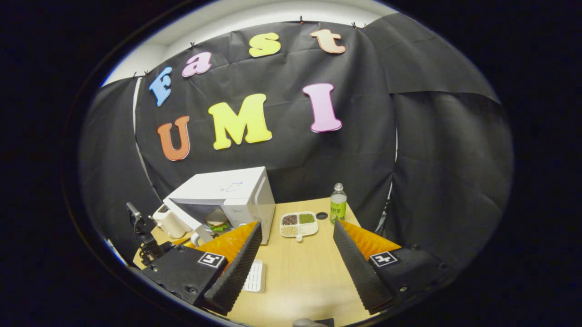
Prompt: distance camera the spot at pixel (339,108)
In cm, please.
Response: It's 69.6 centimetres away.

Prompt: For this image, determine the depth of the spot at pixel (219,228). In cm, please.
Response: That's 52.7 centimetres.

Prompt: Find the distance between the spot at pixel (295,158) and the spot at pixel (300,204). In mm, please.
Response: Best guess: 284 millimetres.

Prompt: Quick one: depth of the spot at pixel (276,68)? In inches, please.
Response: It's roughly 25.1 inches from the lens.

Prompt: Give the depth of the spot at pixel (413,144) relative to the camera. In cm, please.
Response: About 58.8 centimetres from the camera.

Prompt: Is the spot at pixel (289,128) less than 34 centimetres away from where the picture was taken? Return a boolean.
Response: False

